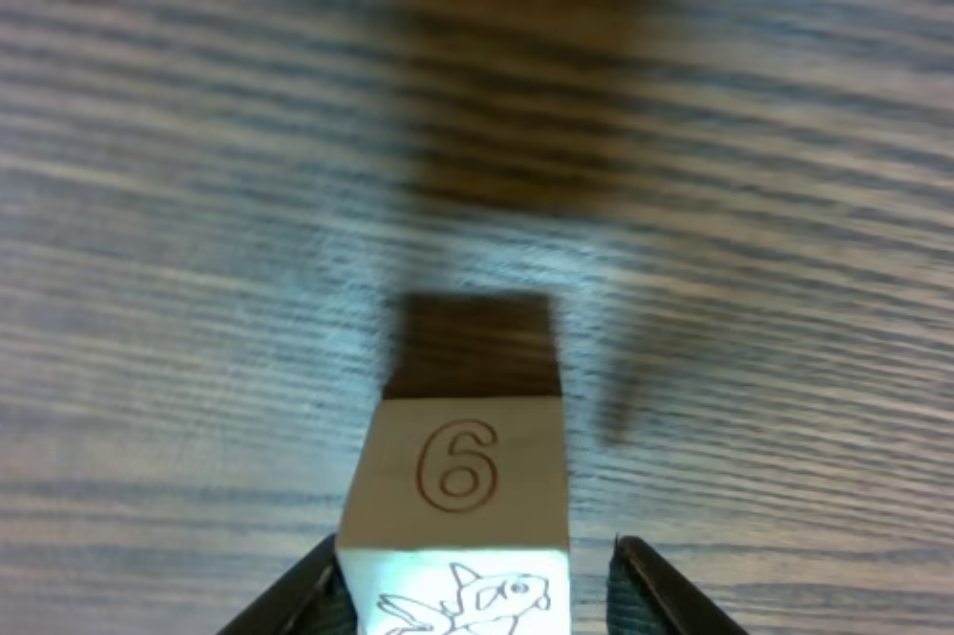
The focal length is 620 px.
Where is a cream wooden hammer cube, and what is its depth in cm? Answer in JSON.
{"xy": [454, 538], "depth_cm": 7.8}
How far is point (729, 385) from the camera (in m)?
0.10
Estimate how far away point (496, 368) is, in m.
0.10
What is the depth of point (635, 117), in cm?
7.5
